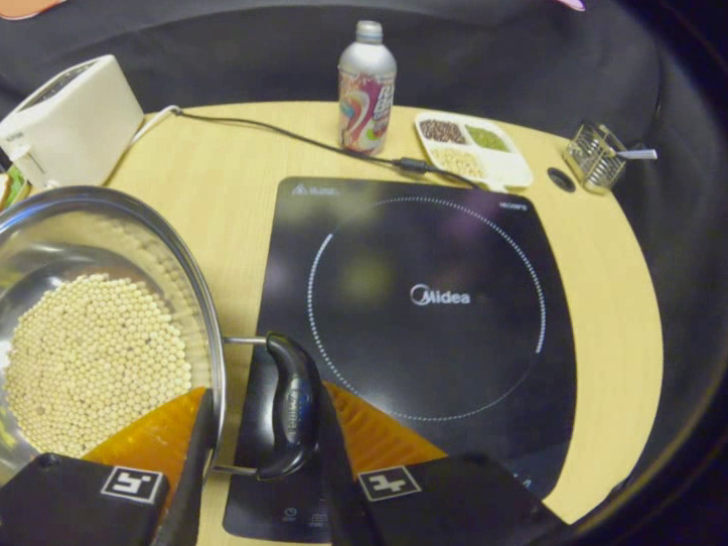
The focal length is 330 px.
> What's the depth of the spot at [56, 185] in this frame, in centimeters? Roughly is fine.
It's 26 cm away.
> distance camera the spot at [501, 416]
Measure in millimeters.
Roughly 204 mm.
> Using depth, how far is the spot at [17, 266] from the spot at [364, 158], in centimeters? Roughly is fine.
Roughly 40 cm in a straight line.
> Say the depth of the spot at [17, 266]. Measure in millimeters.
Estimated at 140 mm.
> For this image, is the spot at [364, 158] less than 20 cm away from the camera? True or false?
False.
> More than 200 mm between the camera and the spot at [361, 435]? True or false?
False.
